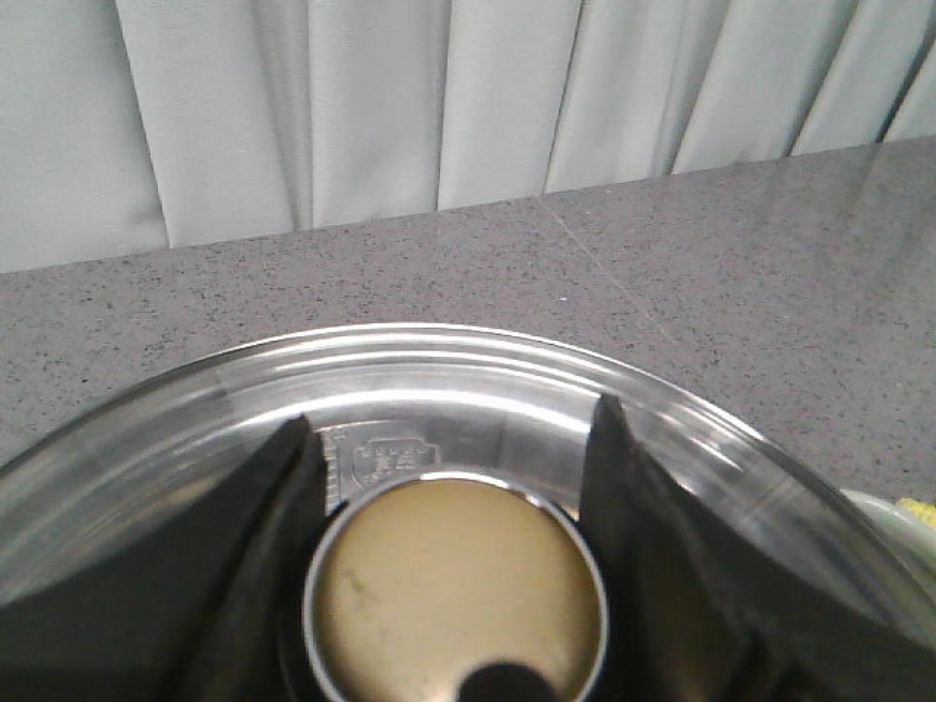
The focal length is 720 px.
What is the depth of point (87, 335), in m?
0.403
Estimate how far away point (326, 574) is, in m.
0.095
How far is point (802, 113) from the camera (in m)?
0.648
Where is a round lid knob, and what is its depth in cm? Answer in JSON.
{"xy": [454, 584], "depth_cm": 9.4}
